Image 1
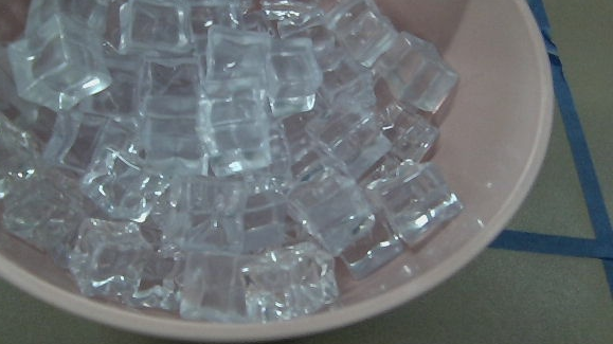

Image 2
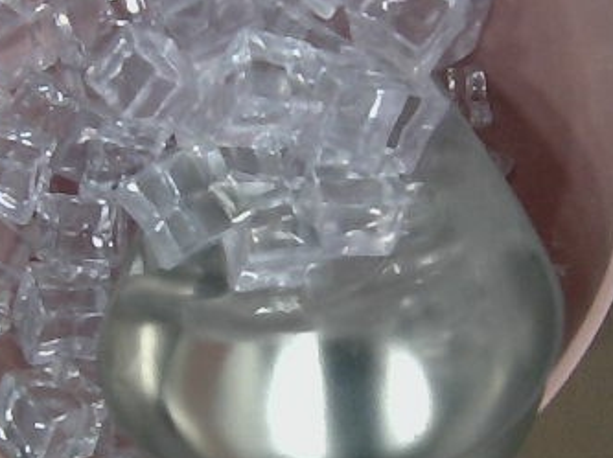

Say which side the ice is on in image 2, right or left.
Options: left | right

left

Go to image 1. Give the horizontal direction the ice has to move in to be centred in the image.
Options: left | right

right

